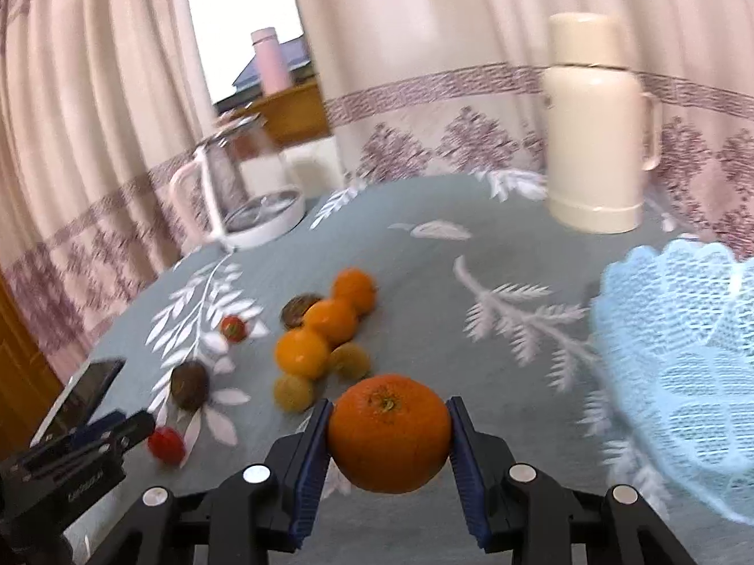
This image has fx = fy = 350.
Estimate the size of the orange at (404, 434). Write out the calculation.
True span ≈ 3.6 cm
Edge pixels: (328, 429), (450, 438)
Span in the image = √((450 - 328)² + (438 - 429)²) = 122 px
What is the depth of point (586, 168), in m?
0.303
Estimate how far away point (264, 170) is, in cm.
47.2
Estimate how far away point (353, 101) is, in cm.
51.0
